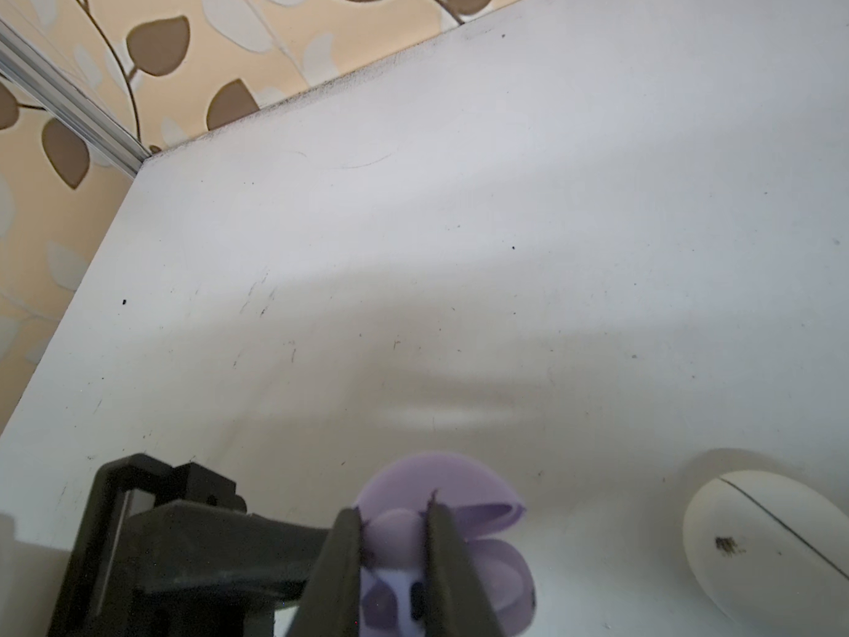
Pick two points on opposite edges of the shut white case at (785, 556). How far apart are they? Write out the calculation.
True span ≈ 4.7 cm
Endpoints: (754, 627), (815, 491)
Span in pixels = √((815 - 754)² + (627 - 491)²) = 149 px
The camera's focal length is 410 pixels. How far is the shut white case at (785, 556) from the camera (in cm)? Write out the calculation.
Distance = focal length × true span / span in pixels = 410 × 4.7 / 149 = 12.9 cm
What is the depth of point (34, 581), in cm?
10.5
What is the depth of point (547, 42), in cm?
33.9
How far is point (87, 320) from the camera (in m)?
0.452
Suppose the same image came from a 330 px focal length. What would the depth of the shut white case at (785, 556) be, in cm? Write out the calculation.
Distance = focal length × true span / span in pixels = 330 × 4.7 / 149 = 10.4 cm
